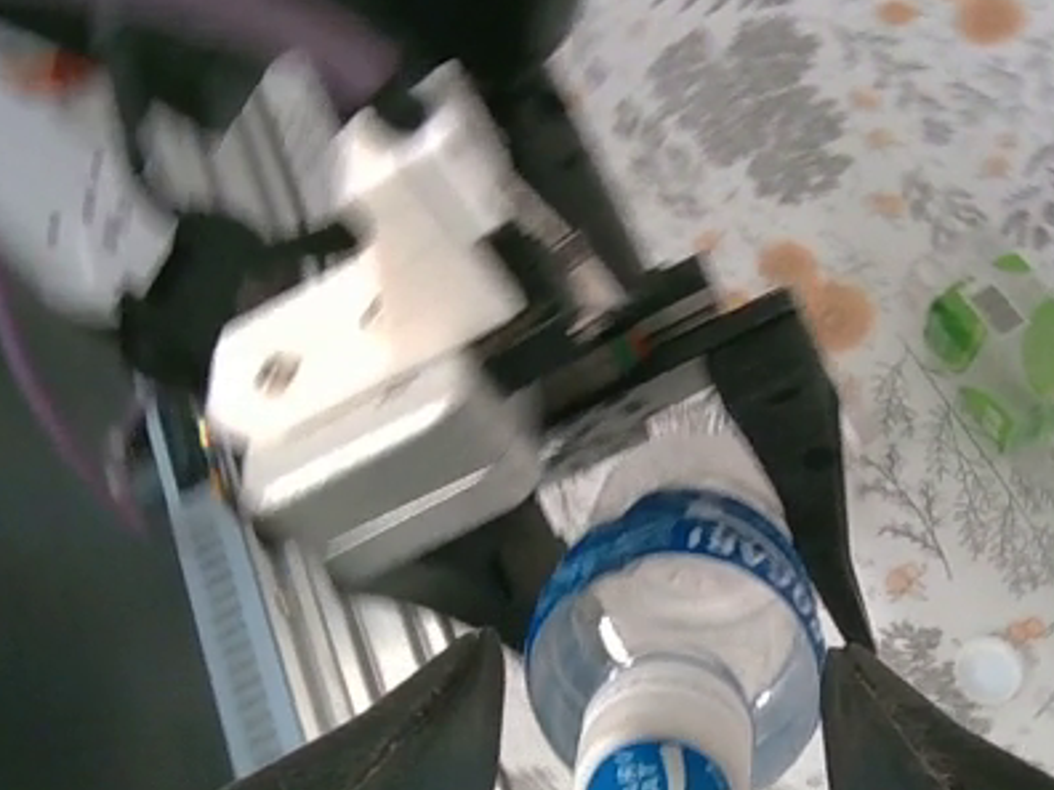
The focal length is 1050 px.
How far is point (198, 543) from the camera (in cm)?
59.8
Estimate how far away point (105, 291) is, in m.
0.458
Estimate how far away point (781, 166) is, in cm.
61.4
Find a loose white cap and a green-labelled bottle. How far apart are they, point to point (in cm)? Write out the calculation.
Loose white cap: pixel (988, 671), depth ~ 49.5 cm
Green-labelled bottle: pixel (1007, 344), depth ~ 48.7 cm
Difference in the image plane ~ 15.4 cm
Depth difference = 49.5 - 48.7 = 0.8 cm
Total distance = sqrt(difference in the image plane**2 + depth difference**2) = sqrt(15.4**2 + 0.8**2) = 15.4 cm
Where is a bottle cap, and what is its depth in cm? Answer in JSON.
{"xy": [666, 786], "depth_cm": 17.0}
